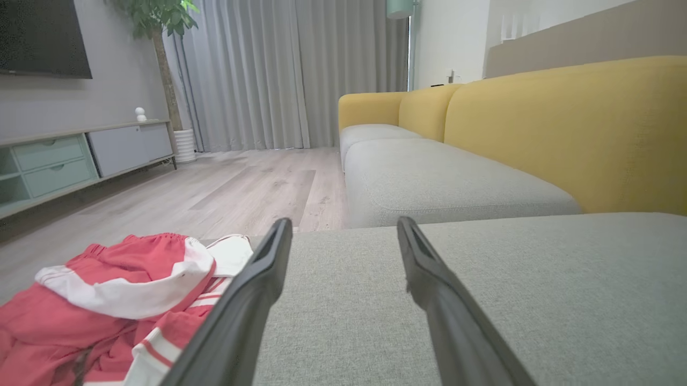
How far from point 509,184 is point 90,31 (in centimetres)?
319.2

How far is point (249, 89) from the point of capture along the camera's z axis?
11.099ft

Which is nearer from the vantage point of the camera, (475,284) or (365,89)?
(475,284)

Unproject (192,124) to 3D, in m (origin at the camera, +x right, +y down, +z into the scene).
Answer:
(-2.031, -1.094, 3.499)

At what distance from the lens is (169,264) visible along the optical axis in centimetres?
26.3

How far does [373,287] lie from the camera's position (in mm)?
292

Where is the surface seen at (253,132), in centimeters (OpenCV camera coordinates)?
(-122.1, -98.5, 355.9)

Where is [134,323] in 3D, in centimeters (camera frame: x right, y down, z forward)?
(-18.2, 10.3, 22.1)

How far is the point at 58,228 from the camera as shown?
1.397m

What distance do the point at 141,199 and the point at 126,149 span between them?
1.646ft

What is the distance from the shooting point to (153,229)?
4.437 feet

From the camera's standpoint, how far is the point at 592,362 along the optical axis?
0.639ft

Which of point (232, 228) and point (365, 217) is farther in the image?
point (232, 228)

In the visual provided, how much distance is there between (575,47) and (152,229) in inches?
84.06

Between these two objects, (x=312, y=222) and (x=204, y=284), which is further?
(x=312, y=222)

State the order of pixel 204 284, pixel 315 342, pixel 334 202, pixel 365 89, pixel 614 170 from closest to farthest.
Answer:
pixel 315 342 < pixel 204 284 < pixel 614 170 < pixel 334 202 < pixel 365 89

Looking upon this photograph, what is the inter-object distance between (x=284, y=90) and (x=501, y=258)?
3.576 metres

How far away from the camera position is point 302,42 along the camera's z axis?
3243 millimetres

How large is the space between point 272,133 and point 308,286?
3.572 m

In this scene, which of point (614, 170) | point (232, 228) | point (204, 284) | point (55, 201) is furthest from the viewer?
point (55, 201)

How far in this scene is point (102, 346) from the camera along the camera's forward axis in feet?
0.678

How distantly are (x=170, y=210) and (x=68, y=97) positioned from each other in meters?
1.357

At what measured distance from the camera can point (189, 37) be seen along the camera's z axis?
10.396ft
